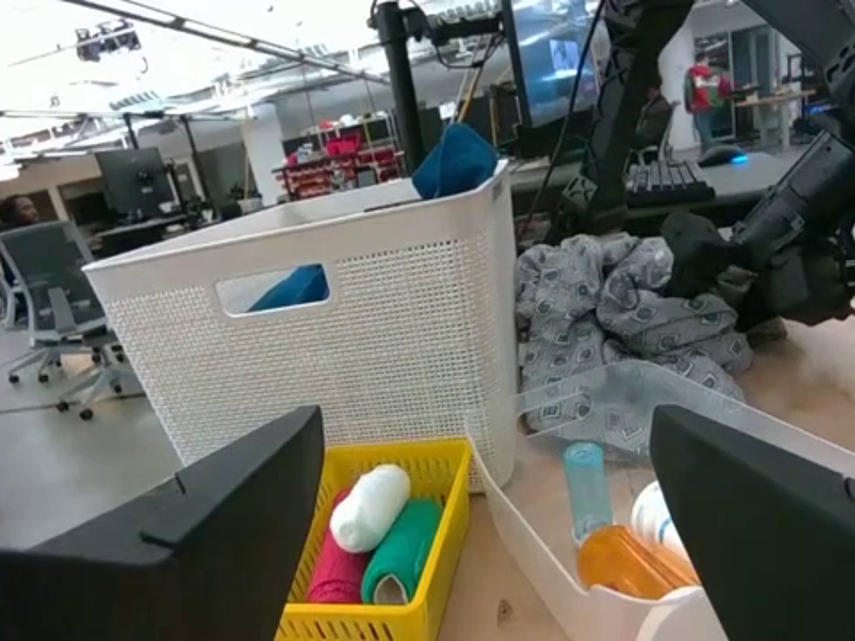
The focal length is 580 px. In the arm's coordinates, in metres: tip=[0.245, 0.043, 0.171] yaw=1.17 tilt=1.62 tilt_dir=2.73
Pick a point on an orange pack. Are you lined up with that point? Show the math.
Orange pack: pixel (629, 561)
Spot straight below the gripper: below the image
Gap right in the image ~ 0.050 m
Gap up in the image ~ 0.129 m
Image right, in the arm's axes = (cos(yaw), sin(yaw)) = (cos(1.17), sin(1.17)) = (0.390, 0.921)
Image up, in the arm's axes = (-sin(yaw), cos(yaw)) = (-0.921, 0.390)
Move = gap right * image right + gap up * image up = 0.050 * (0.390, 0.921) + 0.129 * (-0.921, 0.390) = (-0.099, 0.096) m
Target = tip + move = (0.245, 0.043) + (-0.099, 0.096) = (0.146, 0.139) m
Length of the move = sqrt((-0.099)**2 + 0.096**2) = 0.138 m
Lined up (within 0.02 m)? 0.138 >= 0.02, so no
